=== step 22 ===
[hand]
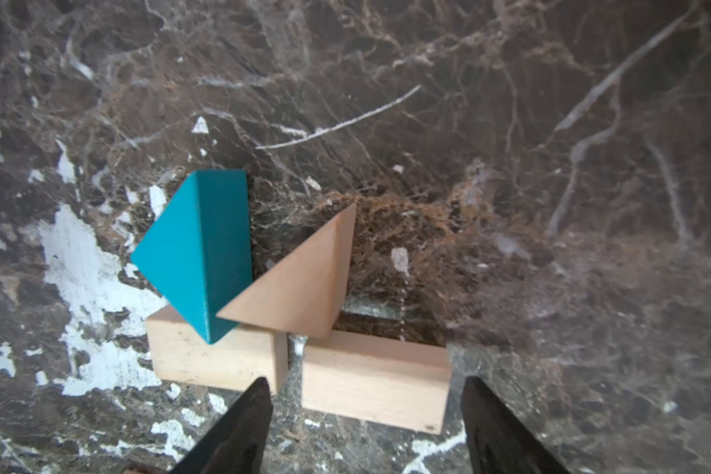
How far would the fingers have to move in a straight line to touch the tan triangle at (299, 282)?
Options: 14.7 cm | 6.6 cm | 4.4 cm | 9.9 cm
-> 4.4 cm
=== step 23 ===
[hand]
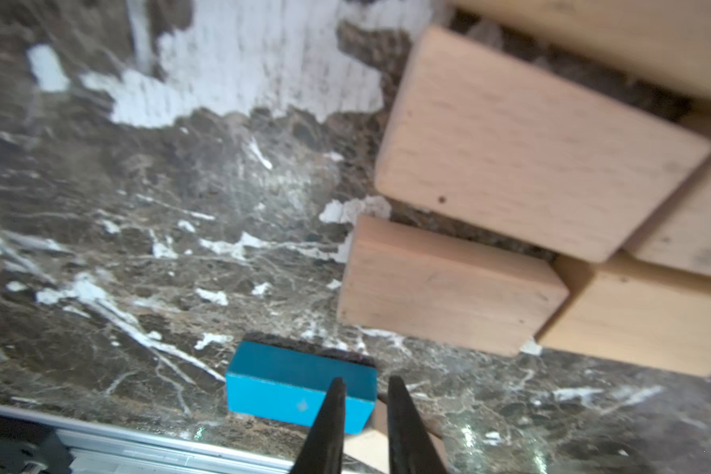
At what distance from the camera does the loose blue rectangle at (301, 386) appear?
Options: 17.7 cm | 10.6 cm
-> 10.6 cm
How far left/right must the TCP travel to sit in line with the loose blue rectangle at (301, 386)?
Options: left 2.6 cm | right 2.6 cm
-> left 2.6 cm
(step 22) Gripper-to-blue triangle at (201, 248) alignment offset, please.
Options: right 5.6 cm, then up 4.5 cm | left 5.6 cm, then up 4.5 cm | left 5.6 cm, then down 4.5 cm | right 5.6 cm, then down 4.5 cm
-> left 5.6 cm, then up 4.5 cm
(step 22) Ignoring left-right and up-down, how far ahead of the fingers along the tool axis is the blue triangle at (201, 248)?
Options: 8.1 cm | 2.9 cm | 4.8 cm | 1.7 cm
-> 1.7 cm
